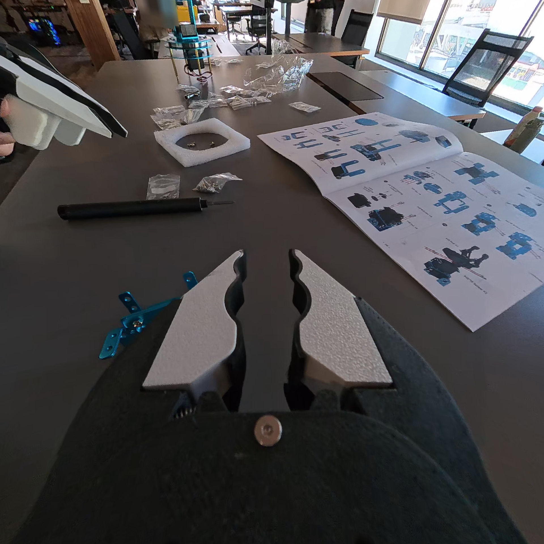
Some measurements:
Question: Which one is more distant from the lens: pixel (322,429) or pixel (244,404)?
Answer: pixel (244,404)

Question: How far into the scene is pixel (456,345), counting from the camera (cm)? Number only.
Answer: 17.9

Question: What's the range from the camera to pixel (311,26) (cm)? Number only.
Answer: 342.4

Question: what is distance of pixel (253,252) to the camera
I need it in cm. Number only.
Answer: 23.6

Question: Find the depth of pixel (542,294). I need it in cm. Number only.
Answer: 20.9

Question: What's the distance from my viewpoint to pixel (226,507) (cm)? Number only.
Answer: 4.0

